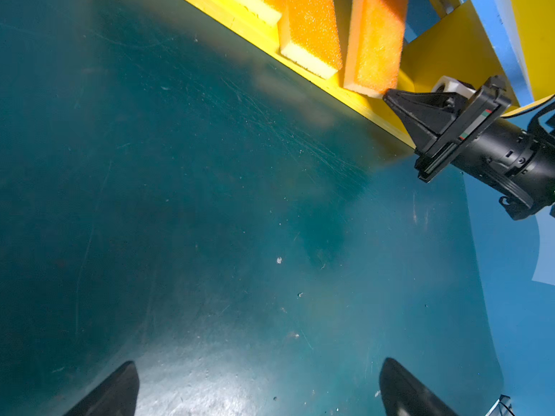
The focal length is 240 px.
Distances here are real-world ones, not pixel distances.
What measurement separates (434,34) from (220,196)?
47.6 centimetres

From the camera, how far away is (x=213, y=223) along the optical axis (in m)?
0.171

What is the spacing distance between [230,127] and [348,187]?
15.9 cm

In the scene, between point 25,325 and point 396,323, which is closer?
point 25,325

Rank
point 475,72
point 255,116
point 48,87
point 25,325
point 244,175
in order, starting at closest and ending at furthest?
point 25,325, point 48,87, point 244,175, point 255,116, point 475,72

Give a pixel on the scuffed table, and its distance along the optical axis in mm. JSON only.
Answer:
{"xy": [181, 217], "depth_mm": 157}

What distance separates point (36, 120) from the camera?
11.9 cm

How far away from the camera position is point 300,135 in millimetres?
256

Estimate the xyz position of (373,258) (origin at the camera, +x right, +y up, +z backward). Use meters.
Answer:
(0.117, -0.059, -0.301)

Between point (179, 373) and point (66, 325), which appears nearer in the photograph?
point (66, 325)

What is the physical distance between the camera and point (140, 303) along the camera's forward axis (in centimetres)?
13.1

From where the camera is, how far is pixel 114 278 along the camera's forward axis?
0.125 metres

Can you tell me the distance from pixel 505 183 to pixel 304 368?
0.871ft

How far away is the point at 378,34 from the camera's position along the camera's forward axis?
301 mm

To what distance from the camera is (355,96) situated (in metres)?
0.324

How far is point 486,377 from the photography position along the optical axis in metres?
0.492

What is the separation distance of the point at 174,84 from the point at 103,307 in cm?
14.5

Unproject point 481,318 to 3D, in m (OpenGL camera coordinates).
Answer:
(0.438, -0.224, -0.536)
